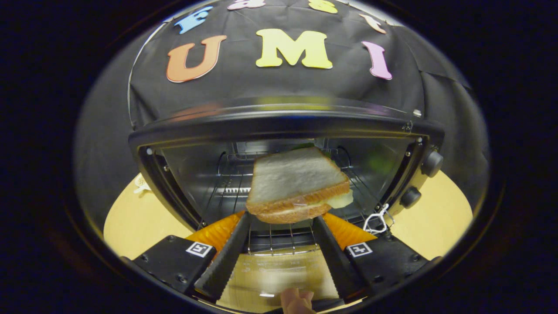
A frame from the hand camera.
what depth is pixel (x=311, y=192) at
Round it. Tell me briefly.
The distance between the lens and pixel (x=311, y=192) is 12 centimeters.

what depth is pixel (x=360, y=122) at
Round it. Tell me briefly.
The distance between the lens and pixel (x=360, y=122) is 7 centimeters.

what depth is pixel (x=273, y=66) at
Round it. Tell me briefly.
The distance between the lens and pixel (x=273, y=66) is 47 centimeters.

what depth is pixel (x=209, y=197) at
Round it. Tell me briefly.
The distance between the lens and pixel (x=209, y=197) is 16 centimeters.

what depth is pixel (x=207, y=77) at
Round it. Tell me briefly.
The distance between the lens and pixel (x=207, y=77) is 44 centimeters.

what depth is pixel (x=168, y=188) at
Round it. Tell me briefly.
The distance between the lens and pixel (x=168, y=188) is 9 centimeters.

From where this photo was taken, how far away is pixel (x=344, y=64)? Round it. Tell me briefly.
Pixel (x=344, y=64) appears at a camera distance of 47 centimeters.

